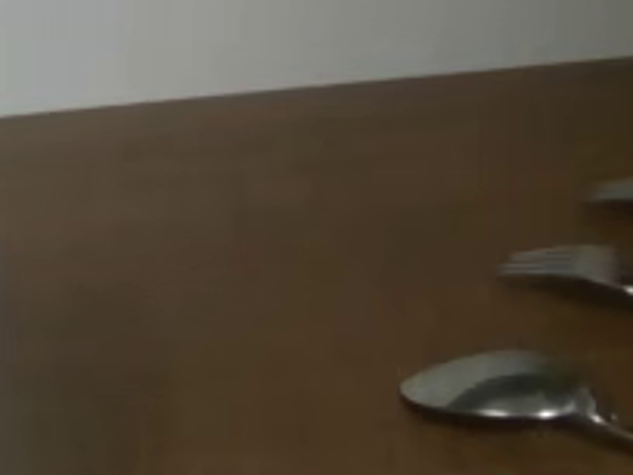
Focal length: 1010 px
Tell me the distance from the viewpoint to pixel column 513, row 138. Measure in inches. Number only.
23.1
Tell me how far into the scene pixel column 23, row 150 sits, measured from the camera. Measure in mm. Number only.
568
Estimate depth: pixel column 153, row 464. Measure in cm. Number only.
35.8
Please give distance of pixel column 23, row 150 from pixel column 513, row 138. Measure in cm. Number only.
27.6
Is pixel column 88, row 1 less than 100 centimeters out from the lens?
yes
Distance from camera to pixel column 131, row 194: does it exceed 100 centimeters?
no
